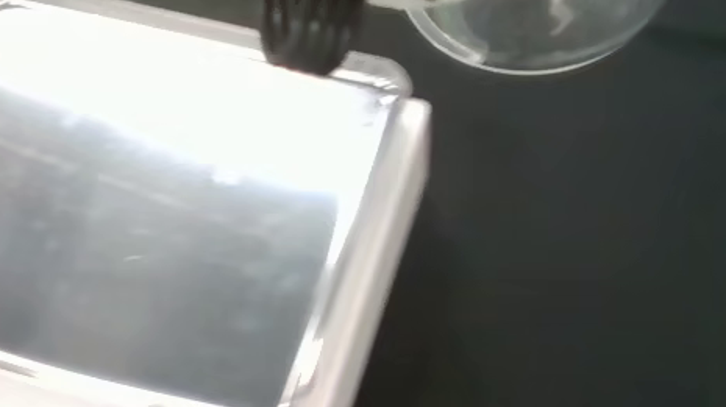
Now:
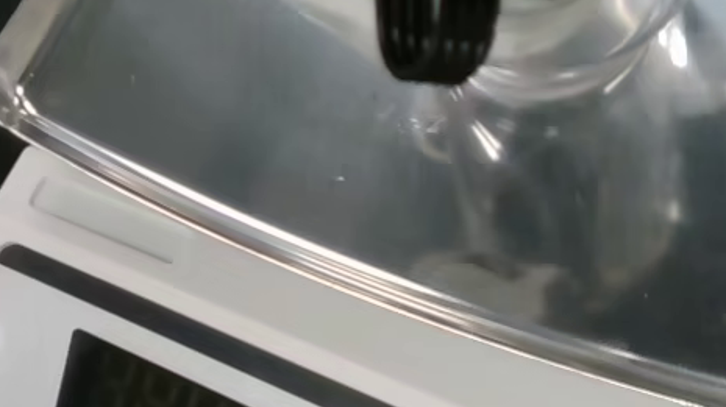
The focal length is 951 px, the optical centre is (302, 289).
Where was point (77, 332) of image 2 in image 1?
out of view
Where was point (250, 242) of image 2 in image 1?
out of view
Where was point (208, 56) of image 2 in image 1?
out of view
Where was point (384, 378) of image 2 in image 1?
out of view
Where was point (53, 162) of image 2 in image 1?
out of view
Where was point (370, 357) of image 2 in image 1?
out of view
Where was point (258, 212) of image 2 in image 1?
out of view
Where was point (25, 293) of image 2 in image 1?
out of view
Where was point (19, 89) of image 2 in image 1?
out of view
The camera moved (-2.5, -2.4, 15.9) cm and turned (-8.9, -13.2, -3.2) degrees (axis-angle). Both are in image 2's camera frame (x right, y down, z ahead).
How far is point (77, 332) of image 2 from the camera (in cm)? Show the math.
Same point in image 1: out of view, so can't triangulate
Estimated depth ~ 21.3 cm
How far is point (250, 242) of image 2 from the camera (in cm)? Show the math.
Same point in image 1: out of view, so can't triangulate
Estimated depth ~ 18.2 cm
